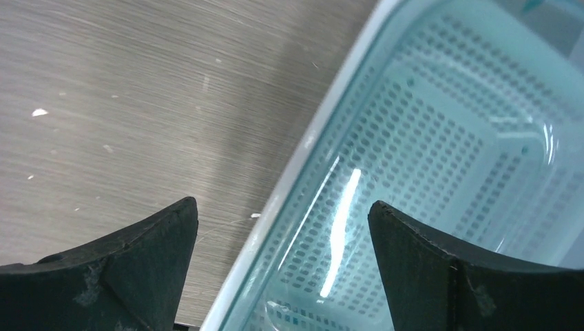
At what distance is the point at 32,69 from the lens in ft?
0.862

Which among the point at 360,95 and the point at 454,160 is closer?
the point at 360,95

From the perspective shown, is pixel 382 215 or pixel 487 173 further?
pixel 487 173

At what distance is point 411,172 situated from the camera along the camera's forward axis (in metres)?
0.343

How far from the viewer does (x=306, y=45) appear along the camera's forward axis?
11.63 inches

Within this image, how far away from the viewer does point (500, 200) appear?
0.369 m

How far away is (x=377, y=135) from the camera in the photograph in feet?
1.072

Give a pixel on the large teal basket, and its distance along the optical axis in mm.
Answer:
(420,137), 336 mm

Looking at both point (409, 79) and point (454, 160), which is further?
point (454, 160)

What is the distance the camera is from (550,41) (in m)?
0.336

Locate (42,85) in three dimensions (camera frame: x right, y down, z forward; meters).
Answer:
(-0.223, -0.075, 0.267)

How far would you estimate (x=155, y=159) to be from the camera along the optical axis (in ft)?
0.973

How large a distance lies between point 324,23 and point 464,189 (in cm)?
25.5

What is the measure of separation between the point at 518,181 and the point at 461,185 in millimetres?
76

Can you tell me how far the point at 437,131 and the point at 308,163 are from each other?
0.154 meters

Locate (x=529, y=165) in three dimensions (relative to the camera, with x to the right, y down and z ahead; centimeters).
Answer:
(29.4, -0.4, 35.9)

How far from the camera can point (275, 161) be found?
316mm

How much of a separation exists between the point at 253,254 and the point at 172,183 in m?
0.112
